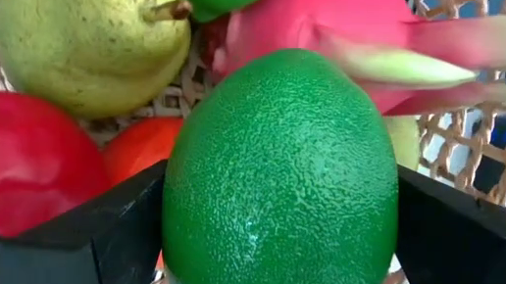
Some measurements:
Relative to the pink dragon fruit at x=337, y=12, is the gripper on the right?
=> No
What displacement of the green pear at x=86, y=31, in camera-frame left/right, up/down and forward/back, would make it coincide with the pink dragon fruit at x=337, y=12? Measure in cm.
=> Right by 8.9 cm, up by 1.0 cm, forward by 0.9 cm
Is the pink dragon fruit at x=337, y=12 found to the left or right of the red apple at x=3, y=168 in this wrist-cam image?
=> Right
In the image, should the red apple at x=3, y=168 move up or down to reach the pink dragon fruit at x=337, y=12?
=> Up
